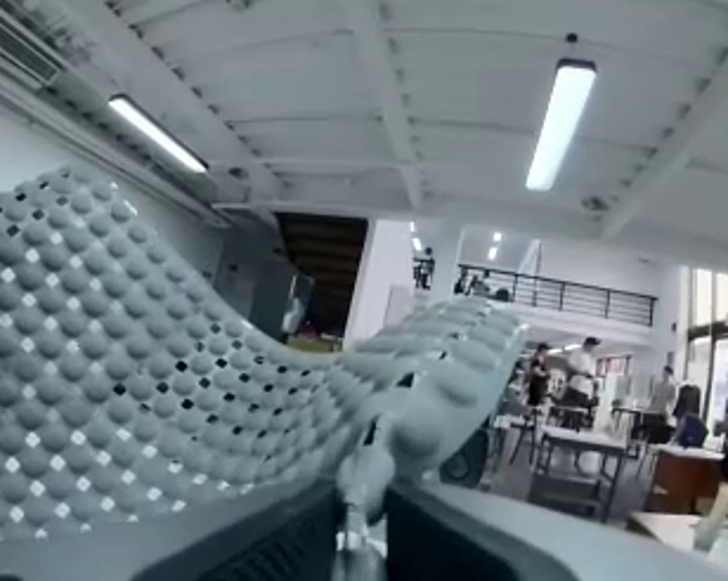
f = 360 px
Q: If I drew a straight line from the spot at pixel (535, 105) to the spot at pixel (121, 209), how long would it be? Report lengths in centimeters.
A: 242.9 cm
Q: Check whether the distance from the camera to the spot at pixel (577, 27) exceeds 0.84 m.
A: yes
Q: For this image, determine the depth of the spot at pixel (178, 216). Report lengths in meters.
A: 4.492 m
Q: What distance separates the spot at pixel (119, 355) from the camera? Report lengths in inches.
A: 11.1 in
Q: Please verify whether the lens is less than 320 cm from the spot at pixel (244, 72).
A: yes
